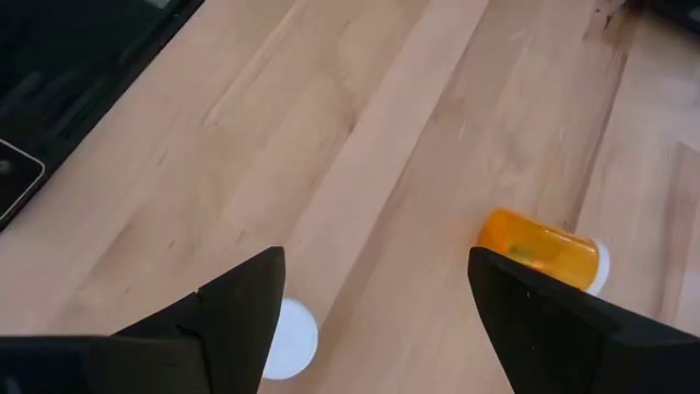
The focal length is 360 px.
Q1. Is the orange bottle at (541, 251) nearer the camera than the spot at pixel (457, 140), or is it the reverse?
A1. the orange bottle at (541, 251)

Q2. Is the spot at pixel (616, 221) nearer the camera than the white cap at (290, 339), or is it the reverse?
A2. the white cap at (290, 339)

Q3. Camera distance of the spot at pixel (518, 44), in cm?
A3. 30.9 cm

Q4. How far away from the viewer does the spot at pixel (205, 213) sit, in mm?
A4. 229 mm

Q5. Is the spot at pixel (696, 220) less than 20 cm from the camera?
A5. nope

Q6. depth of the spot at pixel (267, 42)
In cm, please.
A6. 27.1 cm

